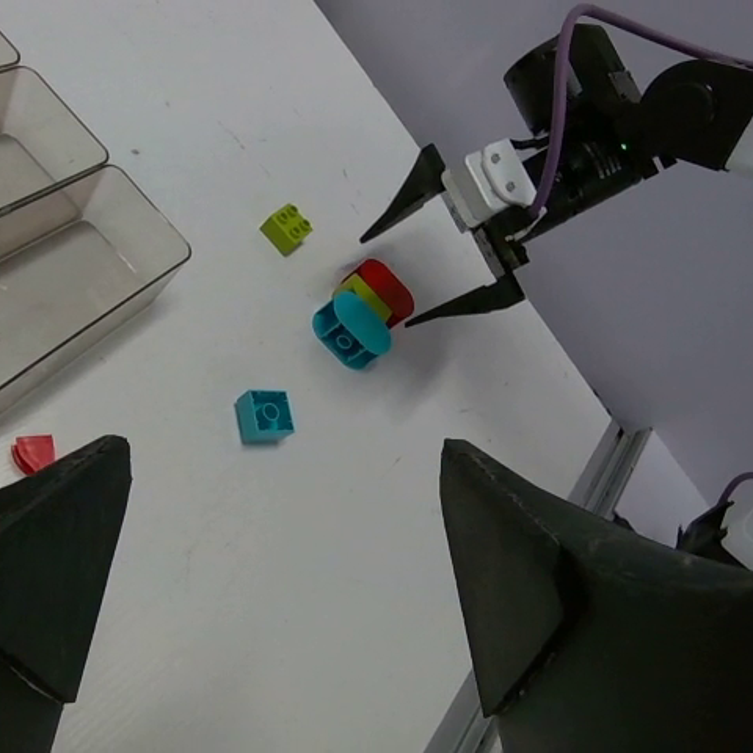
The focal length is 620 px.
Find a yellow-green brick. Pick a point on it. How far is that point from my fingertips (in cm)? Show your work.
Where the fingertips would meet: at (281, 451), depth ≈ 14.9 cm
Yellow-green brick: at (286, 228), depth ≈ 52.3 cm
Forward = object depth - fingertip depth = 52.3 - 14.9 = 37.4 cm
Right of the fingertips ≈ -0.9 cm
Down from the fingertips ≈ -14.7 cm
Distance = √(forward² + right² + down²) = √(37.4² + (-0.9)² + (-14.7)²) = 40.2 cm
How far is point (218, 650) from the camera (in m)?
0.366
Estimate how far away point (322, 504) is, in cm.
45.3
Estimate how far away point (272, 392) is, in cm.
44.0
